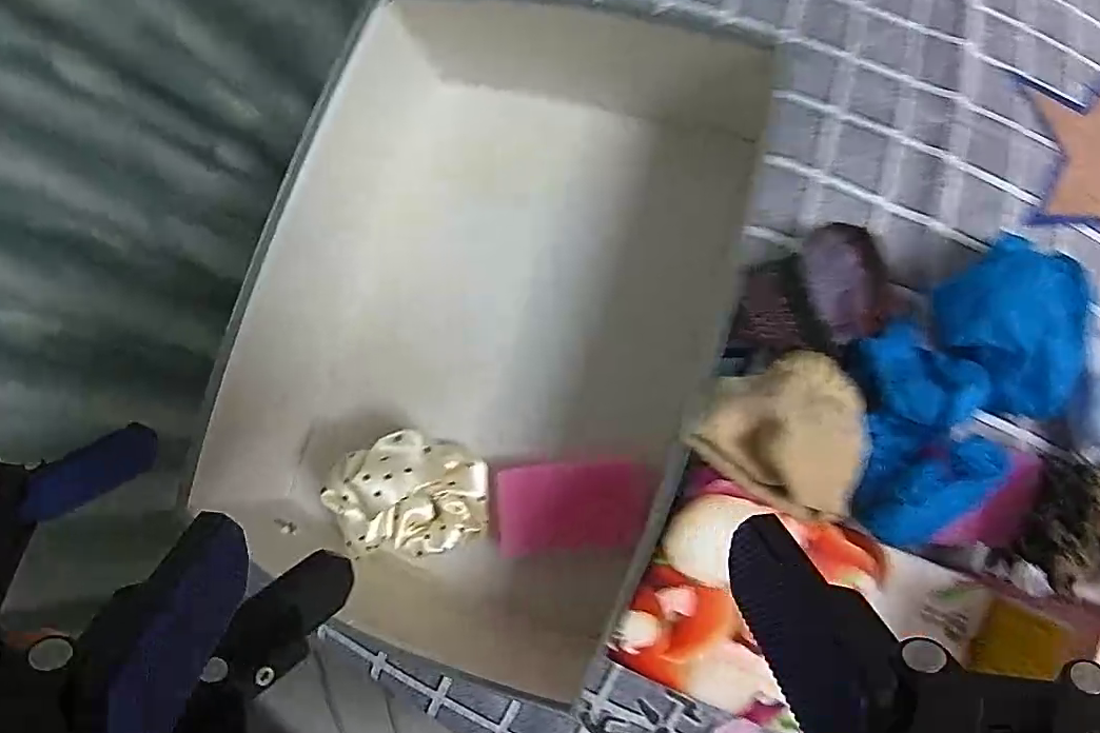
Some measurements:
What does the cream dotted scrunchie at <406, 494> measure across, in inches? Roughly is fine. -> Approximately 3 inches.
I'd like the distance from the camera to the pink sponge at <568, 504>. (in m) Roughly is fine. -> About 0.30 metres.
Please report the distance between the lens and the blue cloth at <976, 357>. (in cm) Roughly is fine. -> Depth: 24 centimetres.
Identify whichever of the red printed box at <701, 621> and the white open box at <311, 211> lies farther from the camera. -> Farther: the white open box
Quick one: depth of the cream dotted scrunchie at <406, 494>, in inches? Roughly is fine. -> About 11 inches from the camera.
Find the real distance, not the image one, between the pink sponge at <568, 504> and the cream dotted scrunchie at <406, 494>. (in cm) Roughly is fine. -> It comes to 8 centimetres.
